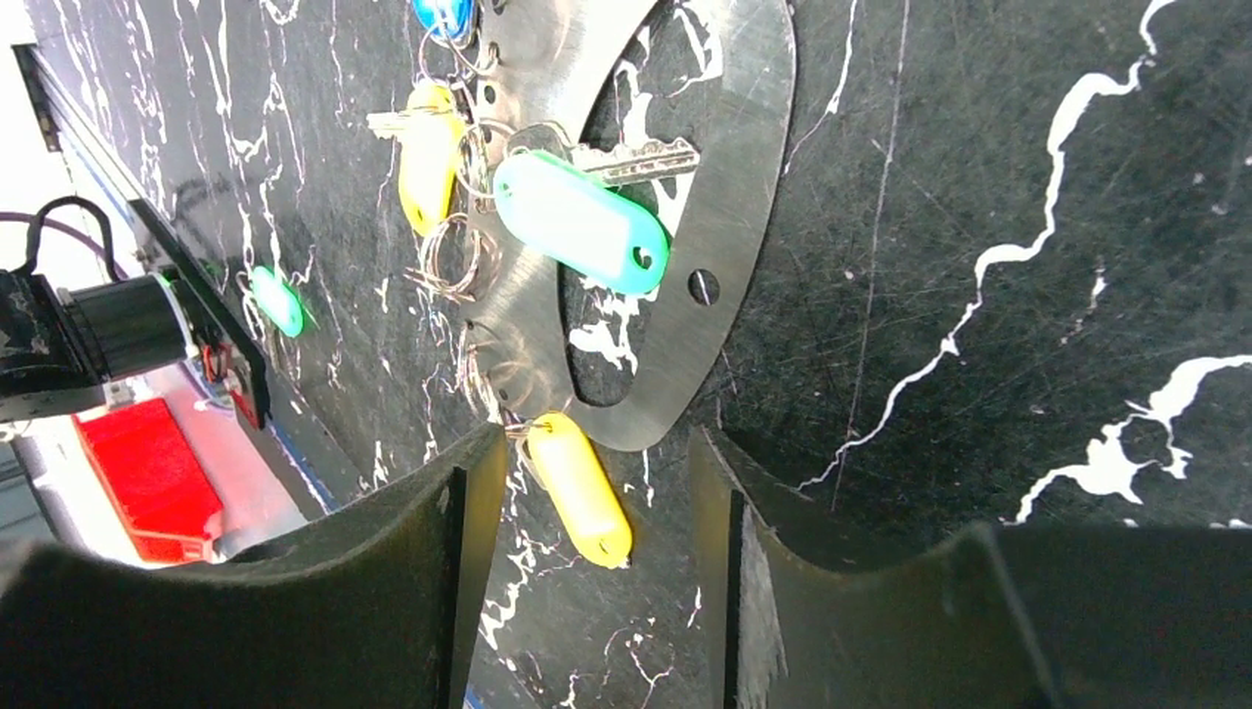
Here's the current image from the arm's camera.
Q1. If the yellow-tagged key at (567, 464) were slid to the yellow key at (428, 126), which way would it move in the image, down or up?
A1. up

Q2. Horizontally speaking, does the yellow key at (428, 126) need to move left or right to be in the middle of the image?
A2. right

